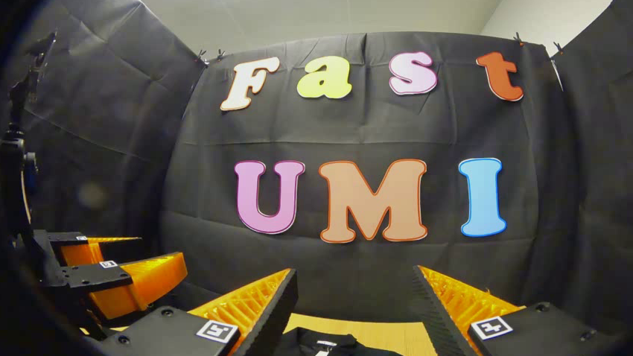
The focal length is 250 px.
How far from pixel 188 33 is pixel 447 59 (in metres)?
2.629

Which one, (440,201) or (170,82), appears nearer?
(440,201)

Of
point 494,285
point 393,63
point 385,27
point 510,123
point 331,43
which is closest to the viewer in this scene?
point 494,285

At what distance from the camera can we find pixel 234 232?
2.864 feet

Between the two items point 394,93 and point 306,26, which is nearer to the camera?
point 394,93

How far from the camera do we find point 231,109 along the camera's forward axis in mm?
1033

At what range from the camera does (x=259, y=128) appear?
96.0 centimetres

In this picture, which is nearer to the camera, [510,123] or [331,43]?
[510,123]

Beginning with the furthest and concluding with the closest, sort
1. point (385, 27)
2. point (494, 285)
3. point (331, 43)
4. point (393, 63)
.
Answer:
point (385, 27)
point (331, 43)
point (393, 63)
point (494, 285)

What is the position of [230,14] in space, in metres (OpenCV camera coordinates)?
(-0.933, -1.832, 1.823)

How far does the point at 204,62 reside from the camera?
1.178 m

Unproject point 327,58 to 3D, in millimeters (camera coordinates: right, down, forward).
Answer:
(33, -612, 991)

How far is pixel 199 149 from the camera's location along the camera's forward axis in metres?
1.020

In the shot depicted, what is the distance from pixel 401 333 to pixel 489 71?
118.4 cm

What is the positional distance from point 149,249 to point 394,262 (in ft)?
3.472

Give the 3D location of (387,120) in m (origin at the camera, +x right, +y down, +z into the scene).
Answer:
(0.248, -0.235, 0.821)

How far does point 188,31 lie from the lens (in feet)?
6.383

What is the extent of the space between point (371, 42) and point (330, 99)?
1.378 feet

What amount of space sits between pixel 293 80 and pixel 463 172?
2.626 ft

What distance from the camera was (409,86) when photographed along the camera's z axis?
834 mm

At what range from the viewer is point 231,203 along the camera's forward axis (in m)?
0.904

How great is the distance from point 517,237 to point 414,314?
448 millimetres

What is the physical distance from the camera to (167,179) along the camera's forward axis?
1032 millimetres
